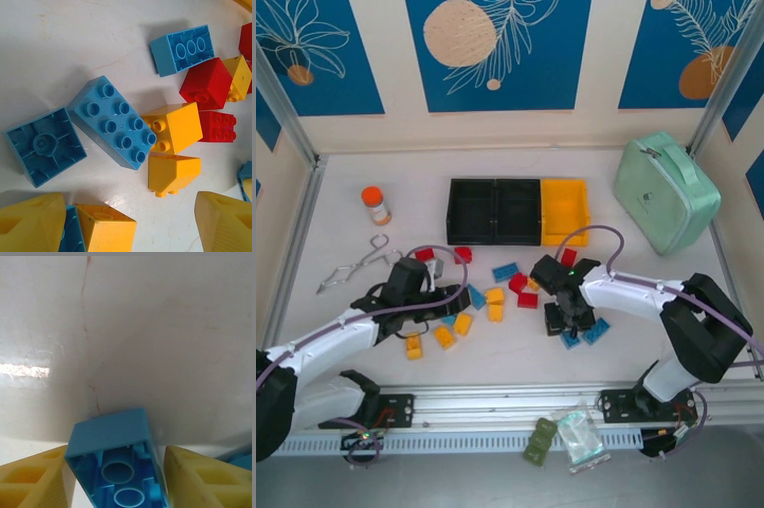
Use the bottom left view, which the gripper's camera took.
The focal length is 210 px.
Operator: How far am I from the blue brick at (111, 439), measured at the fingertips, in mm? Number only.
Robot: 25
